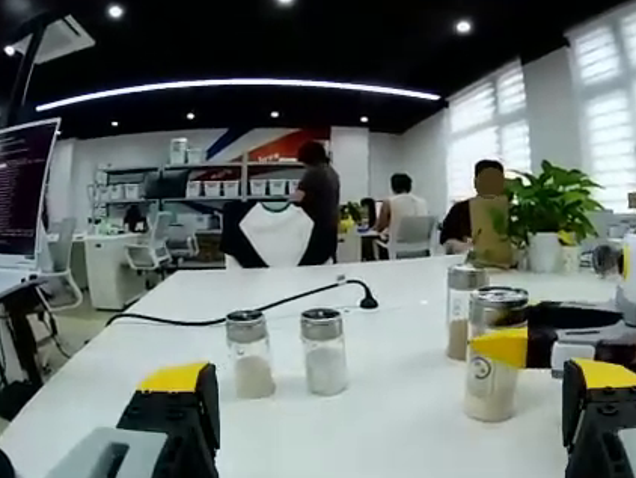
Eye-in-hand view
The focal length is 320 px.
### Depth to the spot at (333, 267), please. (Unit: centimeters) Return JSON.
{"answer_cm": 115.6}

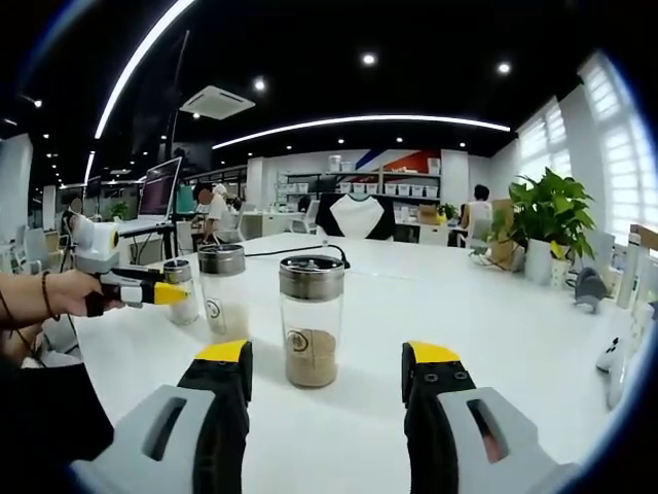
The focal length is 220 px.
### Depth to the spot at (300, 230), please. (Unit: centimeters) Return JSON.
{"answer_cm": 357.7}

